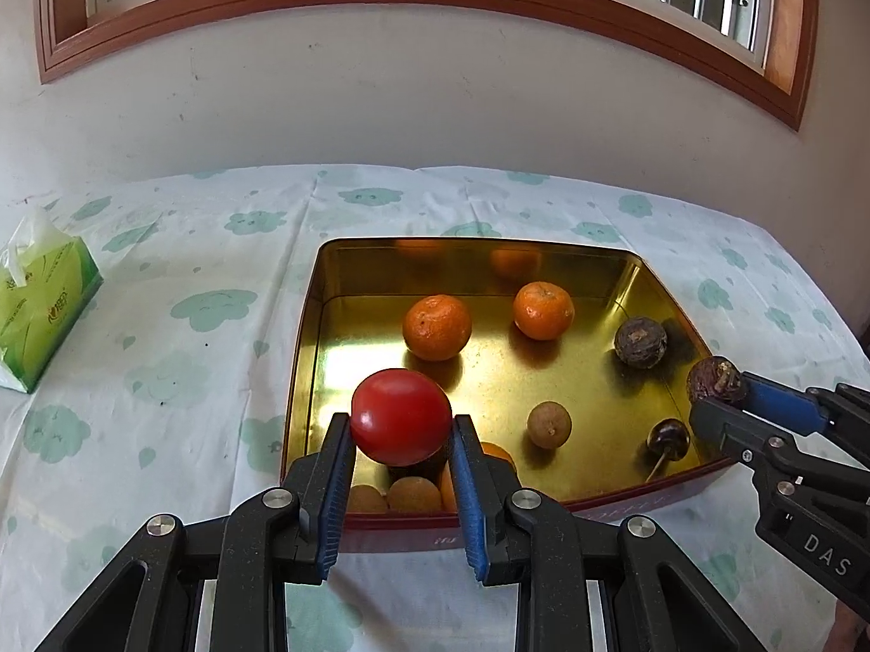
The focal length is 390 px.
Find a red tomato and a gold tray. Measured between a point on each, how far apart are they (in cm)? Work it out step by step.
Red tomato: pixel (399, 410), depth ≈ 10.8 cm
Gold tray: pixel (364, 284), depth ≈ 27.0 cm
Offset across the image ≈ 5.7 cm
Depth offset = 27.0 − 10.8 = 16.2 cm
Distance = √(offset across the image² + depth offset²) = √(5.7² + 16.2²) = 17.2 cm
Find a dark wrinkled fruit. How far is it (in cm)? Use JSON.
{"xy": [642, 338], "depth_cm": 22.4}
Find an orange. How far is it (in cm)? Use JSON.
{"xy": [543, 307], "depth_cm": 23.8}
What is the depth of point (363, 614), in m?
0.133
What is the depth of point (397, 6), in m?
0.414
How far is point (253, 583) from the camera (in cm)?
5.0
